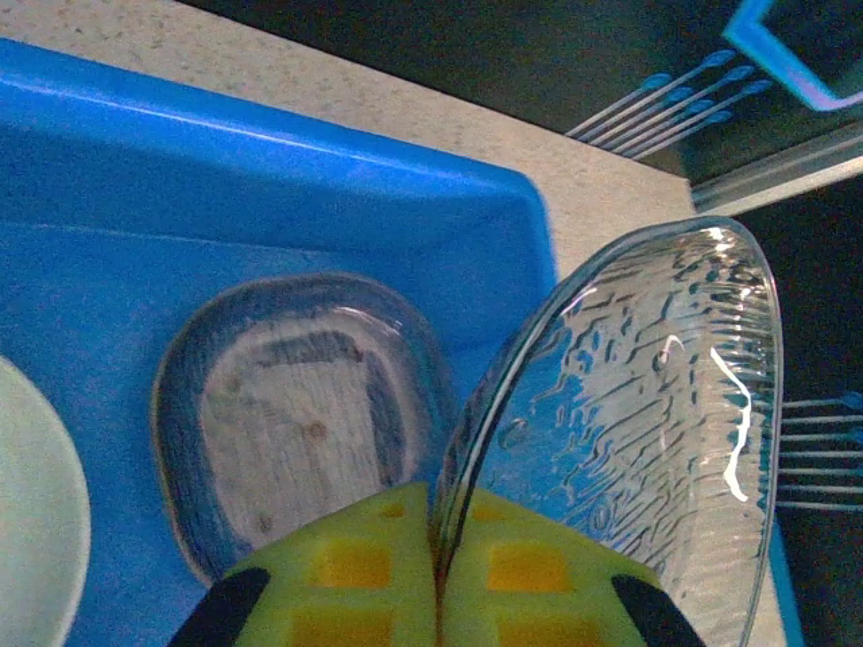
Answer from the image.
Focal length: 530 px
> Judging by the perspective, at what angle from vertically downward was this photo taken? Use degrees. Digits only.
41
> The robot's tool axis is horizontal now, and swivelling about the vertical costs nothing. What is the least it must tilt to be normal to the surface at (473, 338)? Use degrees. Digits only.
6
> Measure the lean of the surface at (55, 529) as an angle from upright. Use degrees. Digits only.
72
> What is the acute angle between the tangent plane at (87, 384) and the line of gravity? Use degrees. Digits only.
87
